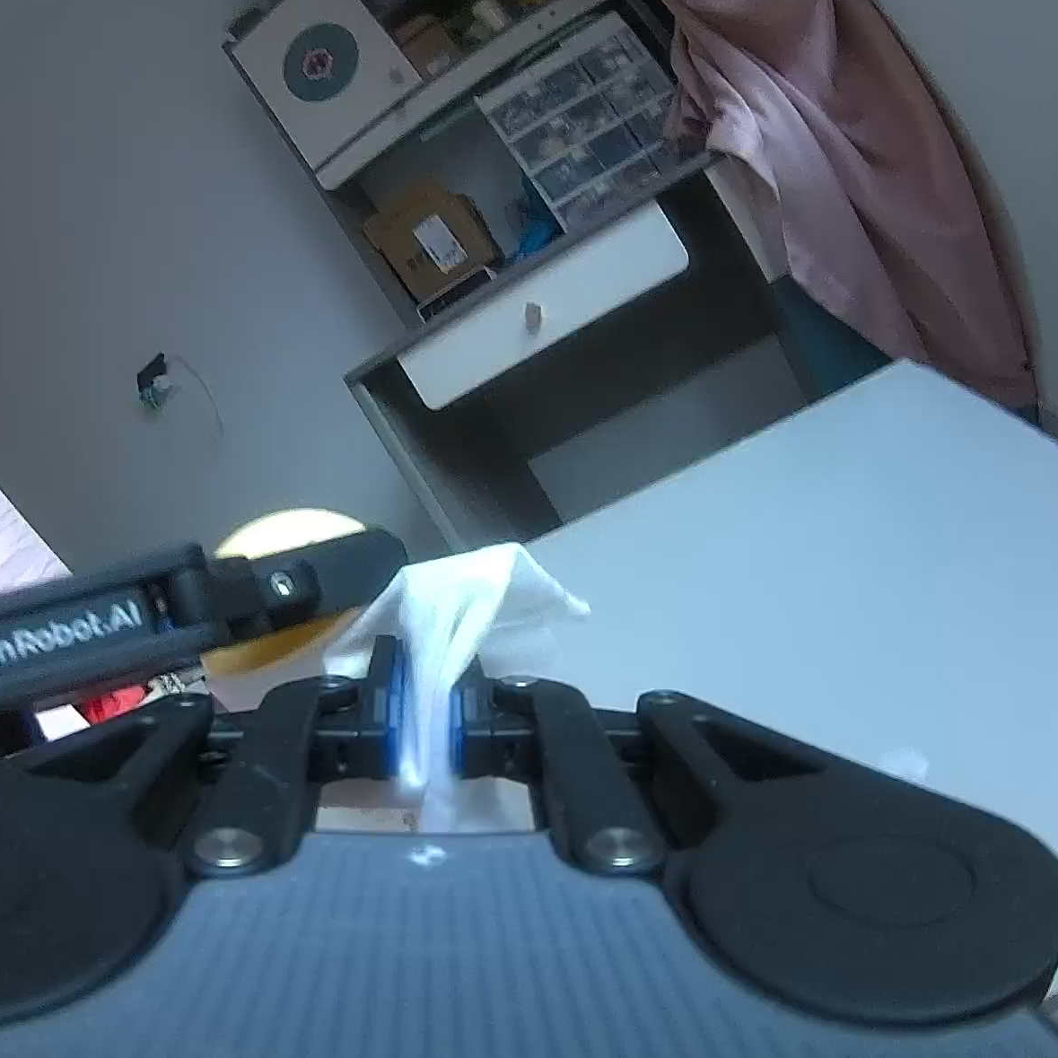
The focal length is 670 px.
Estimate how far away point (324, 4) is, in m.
1.383
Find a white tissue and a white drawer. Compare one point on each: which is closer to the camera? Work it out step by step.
White tissue: at (445, 606), depth ≈ 12.5 cm
White drawer: at (635, 253), depth ≈ 108.9 cm
Depths: 12.5 < 108.9
Closer to the camera: white tissue
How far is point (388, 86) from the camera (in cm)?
142.9
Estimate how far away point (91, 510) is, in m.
2.485
